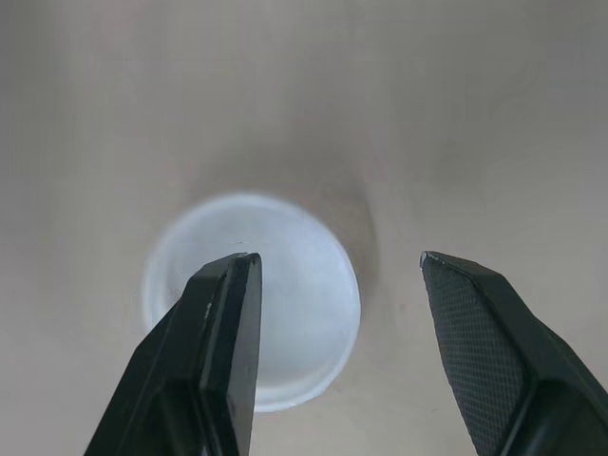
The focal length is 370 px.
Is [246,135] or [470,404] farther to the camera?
[246,135]

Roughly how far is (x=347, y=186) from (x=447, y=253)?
35mm

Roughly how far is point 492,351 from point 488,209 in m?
0.052

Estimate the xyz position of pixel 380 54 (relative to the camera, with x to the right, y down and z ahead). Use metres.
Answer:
(0.022, -0.051, 0.107)

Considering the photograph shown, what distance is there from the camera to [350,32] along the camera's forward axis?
0.107 m

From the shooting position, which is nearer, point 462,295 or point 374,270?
point 462,295

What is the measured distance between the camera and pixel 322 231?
4.36 inches

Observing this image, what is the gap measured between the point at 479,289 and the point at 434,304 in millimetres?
29

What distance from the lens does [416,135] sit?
0.108 meters

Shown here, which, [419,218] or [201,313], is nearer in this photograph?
[201,313]

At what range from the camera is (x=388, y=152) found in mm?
109

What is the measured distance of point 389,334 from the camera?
0.103 metres

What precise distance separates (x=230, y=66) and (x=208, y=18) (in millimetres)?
16

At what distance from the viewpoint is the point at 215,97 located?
111 millimetres

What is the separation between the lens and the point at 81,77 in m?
0.113

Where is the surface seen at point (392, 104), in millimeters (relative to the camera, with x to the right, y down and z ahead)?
(25, -37, 108)

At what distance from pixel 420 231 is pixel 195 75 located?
0.268 ft

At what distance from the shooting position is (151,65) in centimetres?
11.1

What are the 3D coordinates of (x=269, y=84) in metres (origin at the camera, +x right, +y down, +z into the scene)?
(-0.011, -0.044, 0.109)

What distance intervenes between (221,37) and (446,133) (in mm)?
72

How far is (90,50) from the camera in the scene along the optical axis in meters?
0.112
